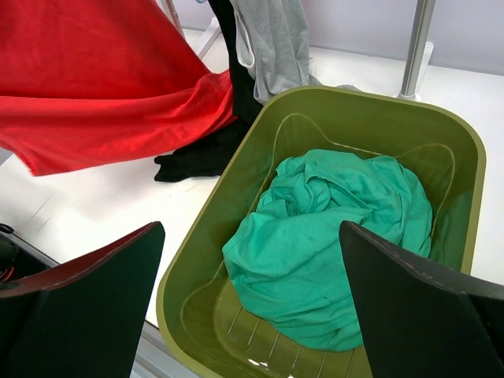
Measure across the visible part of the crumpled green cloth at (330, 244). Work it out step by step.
True span ≈ 28.7 cm
Edge pixels: (274, 328), (389, 157)
Span in the image = sqrt((389 - 274)^2 + (328 - 157)^2) = 206 px
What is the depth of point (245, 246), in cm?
40.6
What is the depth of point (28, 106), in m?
0.39
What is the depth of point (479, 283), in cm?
7.6
